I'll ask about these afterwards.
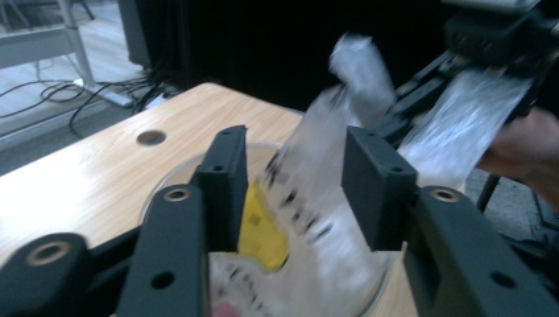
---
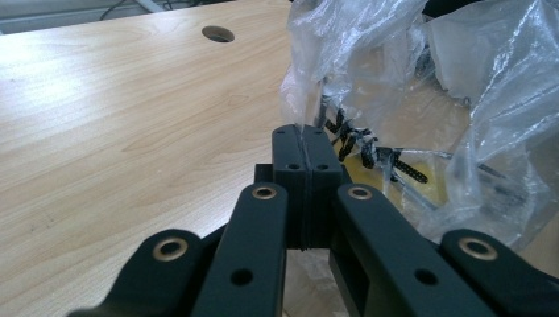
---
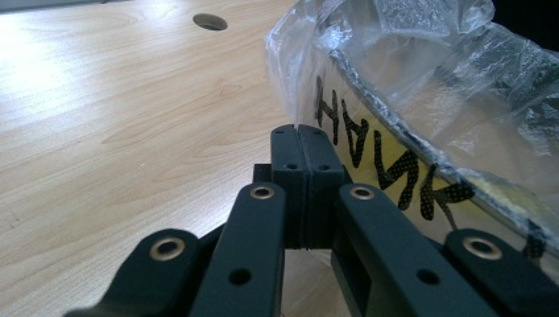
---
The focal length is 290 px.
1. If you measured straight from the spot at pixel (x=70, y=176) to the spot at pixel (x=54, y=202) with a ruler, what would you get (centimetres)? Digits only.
2
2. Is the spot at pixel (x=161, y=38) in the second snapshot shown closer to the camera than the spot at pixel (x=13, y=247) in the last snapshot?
no
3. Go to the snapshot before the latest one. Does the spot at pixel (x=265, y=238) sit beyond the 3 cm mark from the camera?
yes
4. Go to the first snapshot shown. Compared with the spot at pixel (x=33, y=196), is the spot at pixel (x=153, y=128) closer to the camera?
no
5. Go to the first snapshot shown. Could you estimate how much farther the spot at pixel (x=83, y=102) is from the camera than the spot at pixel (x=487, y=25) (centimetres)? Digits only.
151
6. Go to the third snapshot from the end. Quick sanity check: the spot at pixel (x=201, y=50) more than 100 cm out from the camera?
yes
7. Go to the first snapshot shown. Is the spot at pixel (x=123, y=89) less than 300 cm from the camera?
yes
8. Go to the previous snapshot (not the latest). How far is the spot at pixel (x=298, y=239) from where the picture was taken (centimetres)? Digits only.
9
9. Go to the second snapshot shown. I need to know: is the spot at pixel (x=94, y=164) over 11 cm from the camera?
yes
